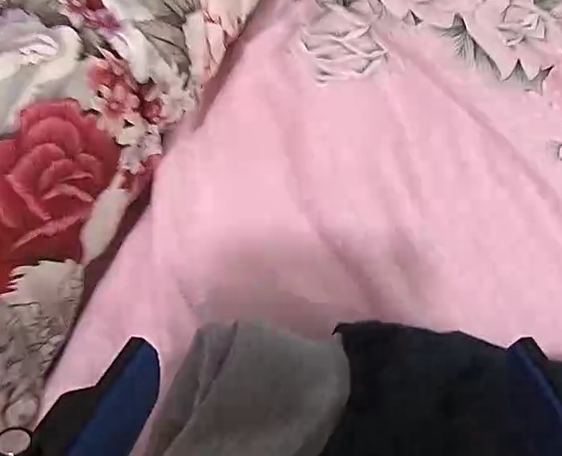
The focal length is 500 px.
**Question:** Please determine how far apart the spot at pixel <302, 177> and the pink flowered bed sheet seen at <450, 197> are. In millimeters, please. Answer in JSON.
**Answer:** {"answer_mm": 72}

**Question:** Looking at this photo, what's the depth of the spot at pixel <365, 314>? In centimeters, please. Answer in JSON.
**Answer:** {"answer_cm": 20}

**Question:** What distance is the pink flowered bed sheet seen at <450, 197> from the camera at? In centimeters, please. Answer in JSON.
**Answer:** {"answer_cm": 23}

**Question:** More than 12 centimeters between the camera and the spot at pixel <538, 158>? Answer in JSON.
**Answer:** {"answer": true}

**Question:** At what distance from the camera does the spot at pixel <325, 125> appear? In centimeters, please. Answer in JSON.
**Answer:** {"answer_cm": 25}

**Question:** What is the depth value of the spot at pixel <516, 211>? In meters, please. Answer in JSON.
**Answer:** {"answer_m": 0.22}

